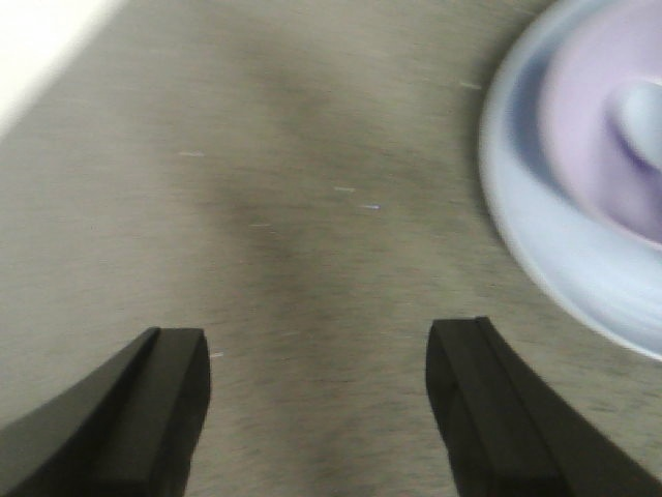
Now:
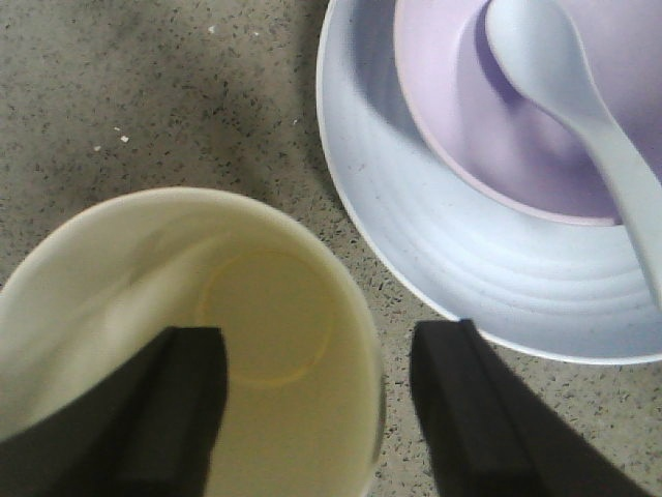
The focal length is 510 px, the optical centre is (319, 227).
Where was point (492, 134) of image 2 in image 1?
[630, 192]
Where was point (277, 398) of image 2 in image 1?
hidden
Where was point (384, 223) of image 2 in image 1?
[536, 254]
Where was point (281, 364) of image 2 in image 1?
hidden
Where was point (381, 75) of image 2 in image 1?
[537, 146]
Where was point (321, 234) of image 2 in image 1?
[483, 262]
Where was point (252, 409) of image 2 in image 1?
hidden
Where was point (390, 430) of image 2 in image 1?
hidden
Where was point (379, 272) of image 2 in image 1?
[530, 295]
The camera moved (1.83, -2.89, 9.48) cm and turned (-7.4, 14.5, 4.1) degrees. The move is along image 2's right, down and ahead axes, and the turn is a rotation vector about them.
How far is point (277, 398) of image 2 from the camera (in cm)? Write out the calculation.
Same point in image 1: hidden, so can't triangulate
Estimated depth ≈ 18.4 cm
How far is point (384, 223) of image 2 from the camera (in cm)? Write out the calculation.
Same point in image 1: (536, 254)
Lens distortion: small
Without the rotation = (536, 254) rotated by (7.4, -14.5, -4.1) degrees = (395, 178)
Shift in y = 178 - 223 = -45 px
Pixels from centre = 178 - 227 = -49 px
Depth = (focal length · move down - pixels from centre · move ahead) / shift = (510 · (-2.89) - (-49) · 9.48) / (-45) = (-1473.9 - (-464.52)) / (-45) = -1009.38 / (-45) = 22.4 cm
